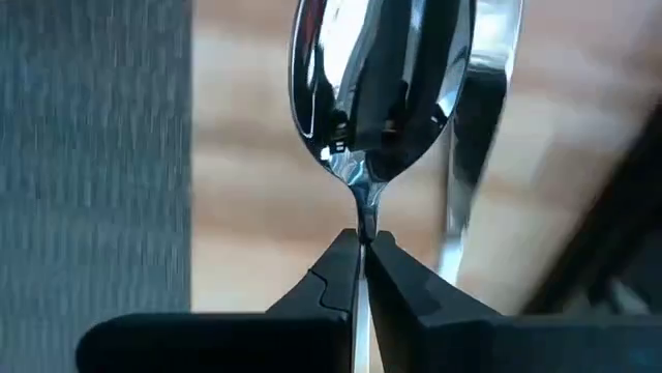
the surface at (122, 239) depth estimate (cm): 14.5
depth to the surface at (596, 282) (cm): 15.5
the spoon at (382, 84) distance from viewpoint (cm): 9.6
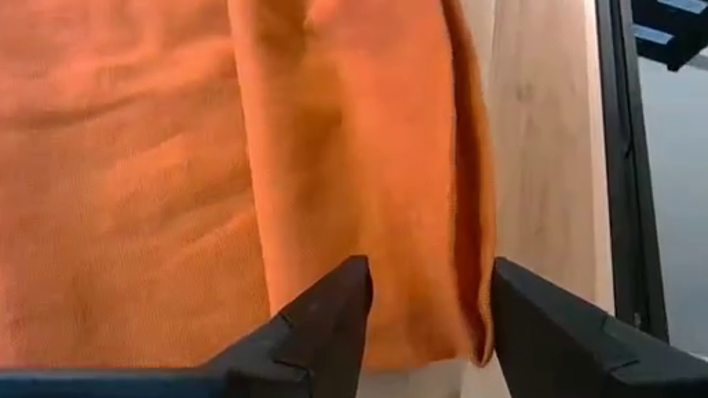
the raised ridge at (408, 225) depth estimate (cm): 13.6
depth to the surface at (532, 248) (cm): 16.2
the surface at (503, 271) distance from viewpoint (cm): 9.4
